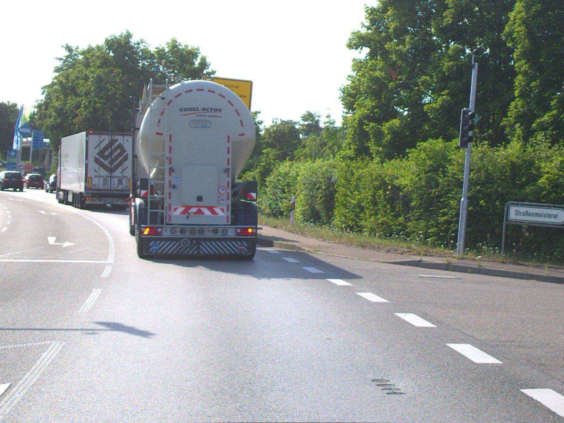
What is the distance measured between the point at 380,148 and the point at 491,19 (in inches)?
246

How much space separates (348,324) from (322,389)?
456 cm

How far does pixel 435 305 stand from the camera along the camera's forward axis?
16.5 metres

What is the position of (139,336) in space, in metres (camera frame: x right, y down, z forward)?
(-1.47, 1.28, 12.52)

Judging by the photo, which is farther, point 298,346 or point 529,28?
point 529,28

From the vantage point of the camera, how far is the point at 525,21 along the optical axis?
106ft

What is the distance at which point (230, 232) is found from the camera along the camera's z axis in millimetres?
24856

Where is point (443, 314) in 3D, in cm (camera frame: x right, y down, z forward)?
(207, 130, 1543)

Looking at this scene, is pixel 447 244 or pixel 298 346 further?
pixel 447 244

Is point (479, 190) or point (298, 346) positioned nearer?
point (298, 346)

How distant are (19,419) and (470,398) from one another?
10.8 ft

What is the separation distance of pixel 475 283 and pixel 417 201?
9549mm

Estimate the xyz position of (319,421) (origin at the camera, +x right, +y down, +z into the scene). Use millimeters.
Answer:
(248, 1395, 8080)

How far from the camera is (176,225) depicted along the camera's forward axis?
24.8 m

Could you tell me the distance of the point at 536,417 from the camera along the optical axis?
8.28 meters

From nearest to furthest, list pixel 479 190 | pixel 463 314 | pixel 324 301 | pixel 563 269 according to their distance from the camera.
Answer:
1. pixel 463 314
2. pixel 324 301
3. pixel 563 269
4. pixel 479 190

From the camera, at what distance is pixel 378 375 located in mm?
10193

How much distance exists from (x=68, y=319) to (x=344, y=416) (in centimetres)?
641

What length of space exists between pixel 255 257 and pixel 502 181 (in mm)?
6552

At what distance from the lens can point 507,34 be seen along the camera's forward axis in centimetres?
3548

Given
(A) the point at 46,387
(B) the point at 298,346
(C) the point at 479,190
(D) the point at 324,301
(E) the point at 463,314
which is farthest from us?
(C) the point at 479,190

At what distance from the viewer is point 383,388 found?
974cm

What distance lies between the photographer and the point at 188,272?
71.6 feet
